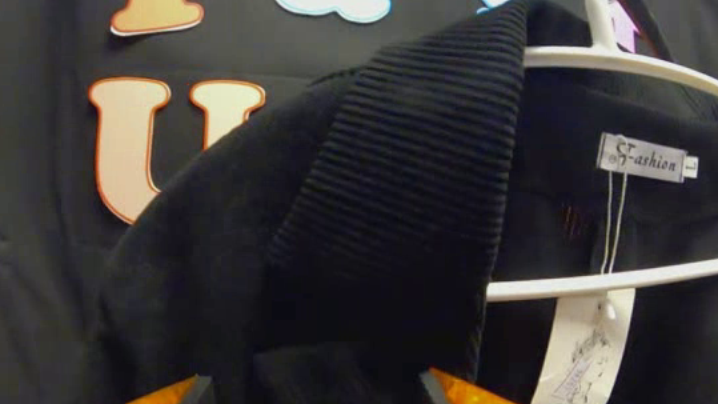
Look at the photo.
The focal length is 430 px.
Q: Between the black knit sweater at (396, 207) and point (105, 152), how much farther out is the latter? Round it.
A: approx. 53 cm
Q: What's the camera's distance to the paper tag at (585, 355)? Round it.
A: approx. 17 cm
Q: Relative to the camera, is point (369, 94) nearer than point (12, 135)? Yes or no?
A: yes
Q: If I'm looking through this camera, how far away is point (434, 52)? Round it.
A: approx. 12 cm
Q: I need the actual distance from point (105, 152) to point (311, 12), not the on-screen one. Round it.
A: approx. 49 cm
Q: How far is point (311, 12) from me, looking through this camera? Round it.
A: approx. 76 cm
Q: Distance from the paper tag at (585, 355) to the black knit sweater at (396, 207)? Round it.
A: approx. 13 cm
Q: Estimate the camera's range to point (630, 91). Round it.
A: approx. 15 cm
